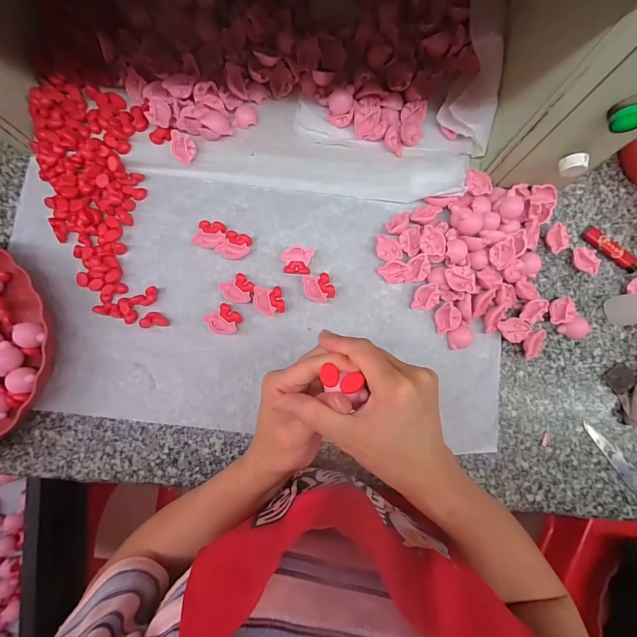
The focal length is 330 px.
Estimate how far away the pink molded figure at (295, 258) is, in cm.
40.0
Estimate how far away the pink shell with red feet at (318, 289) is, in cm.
39.7
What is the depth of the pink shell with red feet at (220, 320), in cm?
38.6
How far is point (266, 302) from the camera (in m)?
0.385
